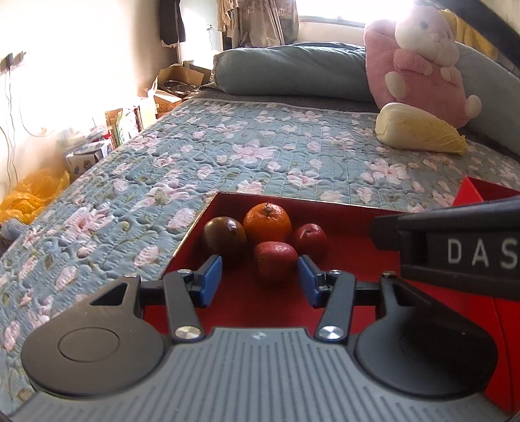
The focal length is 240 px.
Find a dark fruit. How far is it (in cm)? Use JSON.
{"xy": [224, 235], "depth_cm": 17.6}
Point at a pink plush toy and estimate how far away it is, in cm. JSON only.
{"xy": [412, 55], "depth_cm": 40.0}
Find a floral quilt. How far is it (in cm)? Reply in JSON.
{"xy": [122, 220], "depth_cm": 23.4}
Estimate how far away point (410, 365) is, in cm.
4.1
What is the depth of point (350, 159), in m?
0.336
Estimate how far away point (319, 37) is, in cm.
179.7
